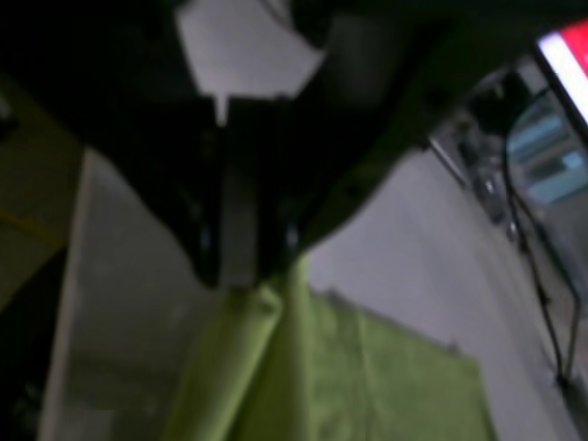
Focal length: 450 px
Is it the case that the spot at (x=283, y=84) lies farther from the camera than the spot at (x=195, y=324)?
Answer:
Yes
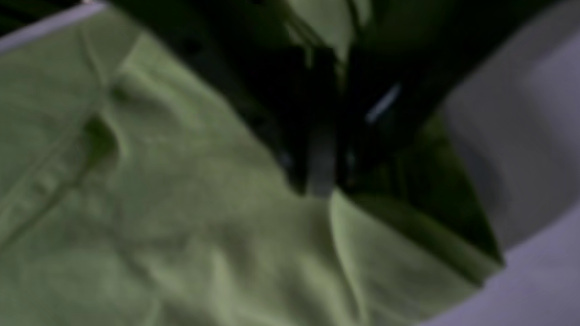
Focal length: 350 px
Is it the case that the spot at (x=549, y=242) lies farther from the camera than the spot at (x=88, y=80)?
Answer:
No
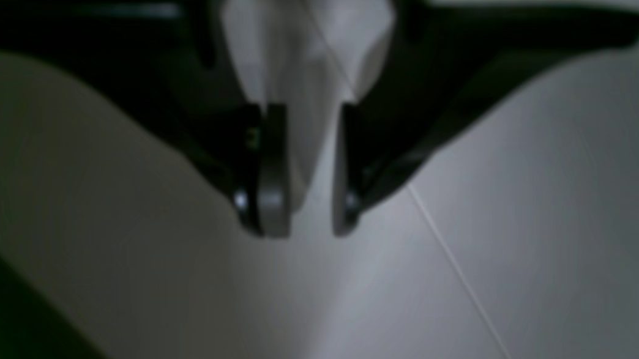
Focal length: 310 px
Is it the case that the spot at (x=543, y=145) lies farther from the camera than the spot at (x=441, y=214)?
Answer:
Yes
